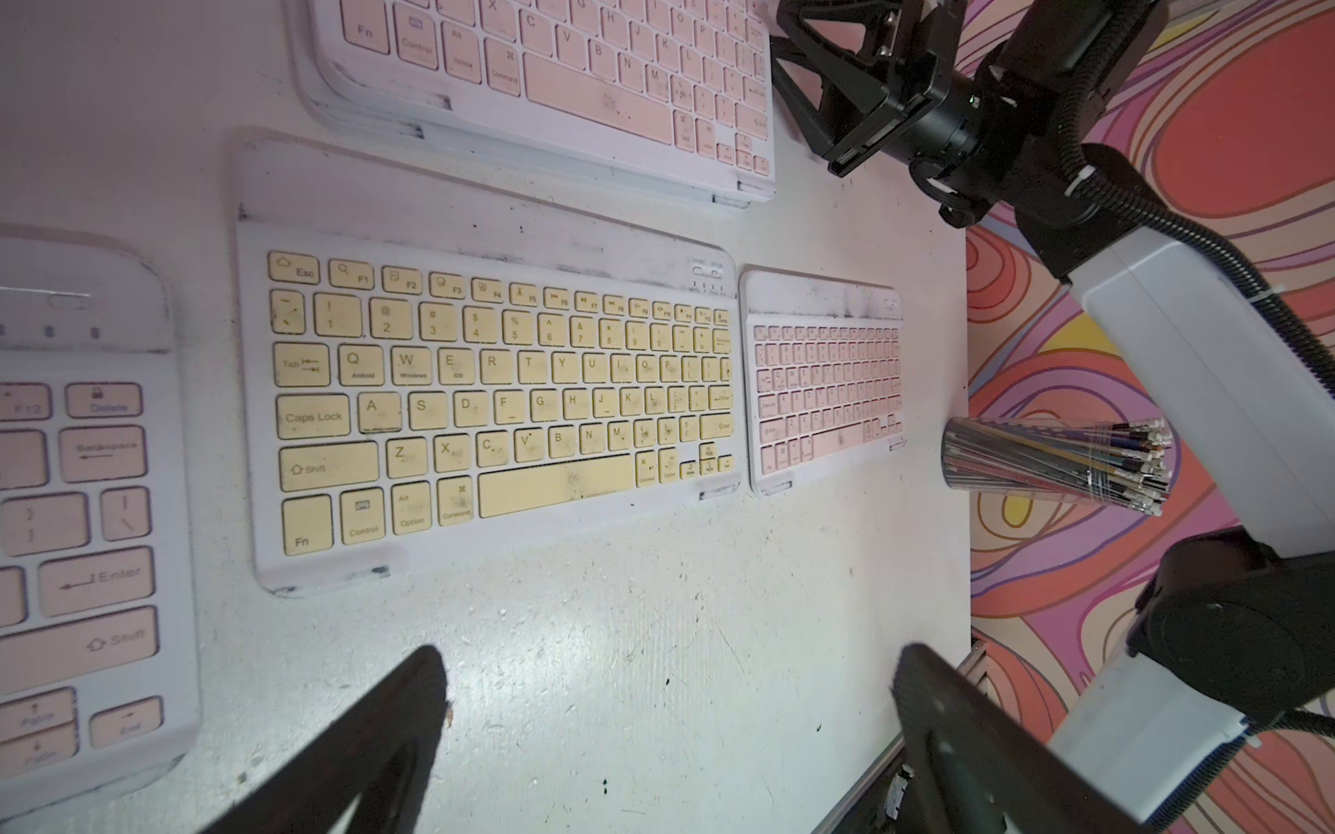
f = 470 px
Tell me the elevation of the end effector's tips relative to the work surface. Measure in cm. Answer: The tips are 14.0 centimeters up.
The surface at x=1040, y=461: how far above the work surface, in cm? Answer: It's 9.2 centimeters up.
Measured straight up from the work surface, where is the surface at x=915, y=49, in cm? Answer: It's 9.3 centimeters up.
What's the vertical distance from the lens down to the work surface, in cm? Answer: It's 21.3 centimeters up.
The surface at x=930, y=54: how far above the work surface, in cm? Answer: Its height is 10.2 centimeters.
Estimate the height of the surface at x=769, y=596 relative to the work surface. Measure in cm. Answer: It's 0.0 centimeters up.
